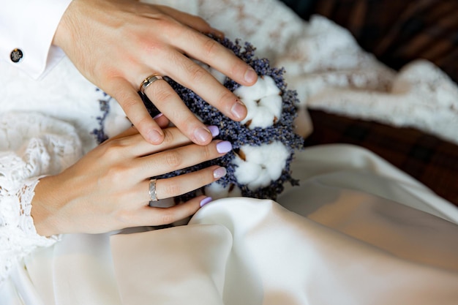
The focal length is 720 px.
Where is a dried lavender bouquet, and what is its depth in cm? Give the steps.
Pixel: (249, 134)
Edges: (246, 43), (251, 197)
Size in pixels = √((251 - 246)² + (197 - 43)²) = 154 px
Real size ≈ 13.8 cm
Distance from the camera = focal length × real size / size in pixels = 720 × 13.8 / 154 = 64.5 cm
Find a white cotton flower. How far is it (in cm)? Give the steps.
Pixel: (260, 164)
Edges: (235, 176), (288, 151)
Size in pixels = √((288 - 235)² + (176 - 151)²) = 59 px
Real size ≈ 5.3 cm
Distance from the camera = focal length × real size / size in pixels = 720 × 5.3 / 59 = 64.7 cm
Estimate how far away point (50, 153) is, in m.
0.69
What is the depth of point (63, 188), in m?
0.64
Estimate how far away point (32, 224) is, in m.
0.65
